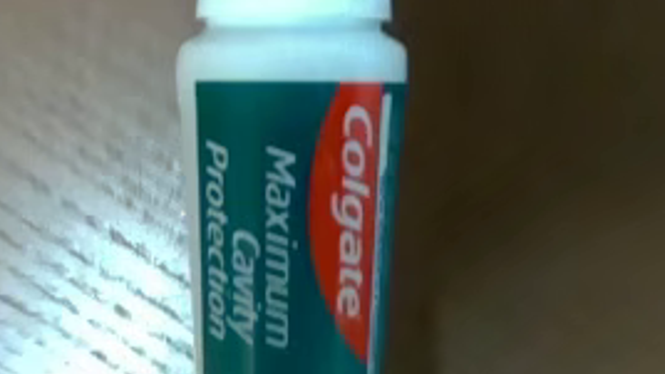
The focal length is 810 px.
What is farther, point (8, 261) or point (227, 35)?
point (8, 261)

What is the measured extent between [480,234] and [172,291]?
0.046 meters

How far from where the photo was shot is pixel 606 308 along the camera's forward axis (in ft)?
0.391

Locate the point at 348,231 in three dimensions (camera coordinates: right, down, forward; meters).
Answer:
(0.001, 0.004, 0.069)

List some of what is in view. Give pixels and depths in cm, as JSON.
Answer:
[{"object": "toothpaste tube", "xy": [291, 266], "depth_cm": 6.9}]

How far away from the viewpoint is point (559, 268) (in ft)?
0.387

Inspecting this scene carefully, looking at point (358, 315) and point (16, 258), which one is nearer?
point (358, 315)

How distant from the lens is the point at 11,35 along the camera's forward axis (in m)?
0.111

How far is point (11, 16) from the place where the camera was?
0.111m

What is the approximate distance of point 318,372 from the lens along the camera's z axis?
70mm

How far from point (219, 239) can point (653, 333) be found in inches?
3.07

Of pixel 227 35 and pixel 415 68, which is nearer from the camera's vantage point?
pixel 227 35

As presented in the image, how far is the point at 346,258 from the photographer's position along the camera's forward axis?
0.069 metres

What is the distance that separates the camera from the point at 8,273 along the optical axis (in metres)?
0.118

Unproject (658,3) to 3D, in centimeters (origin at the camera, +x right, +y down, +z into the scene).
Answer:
(4.2, -2.3, 11.1)

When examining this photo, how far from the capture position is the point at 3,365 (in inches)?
4.79

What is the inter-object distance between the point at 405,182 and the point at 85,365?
0.057 m
